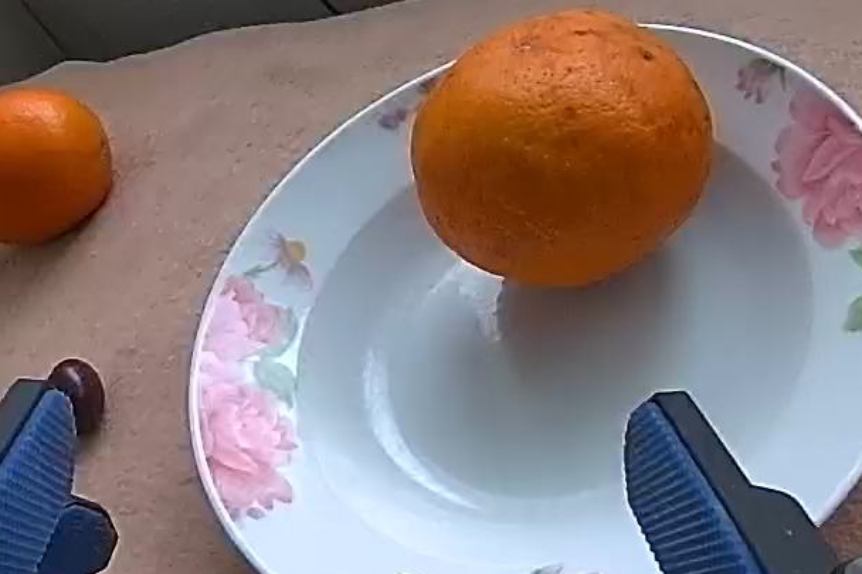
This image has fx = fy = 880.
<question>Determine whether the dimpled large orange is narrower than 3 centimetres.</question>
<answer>no</answer>
